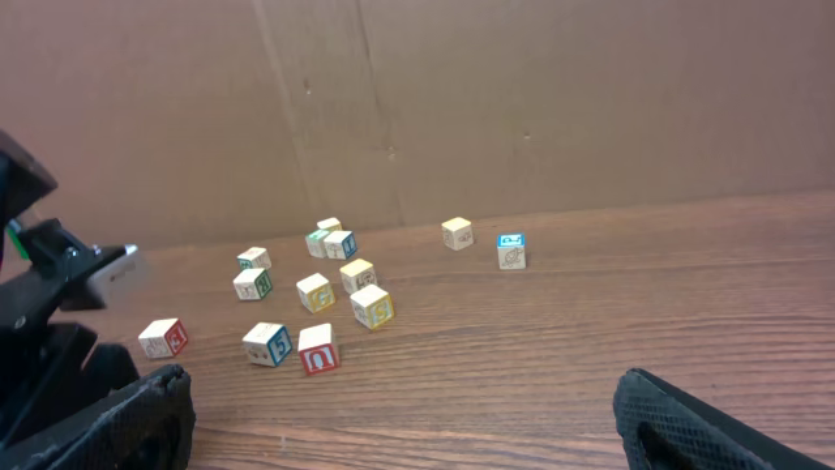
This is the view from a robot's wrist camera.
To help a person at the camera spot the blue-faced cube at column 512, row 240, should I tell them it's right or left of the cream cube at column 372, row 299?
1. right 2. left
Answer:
1
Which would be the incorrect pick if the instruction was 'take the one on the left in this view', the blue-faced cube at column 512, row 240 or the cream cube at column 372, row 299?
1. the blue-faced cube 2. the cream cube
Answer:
1
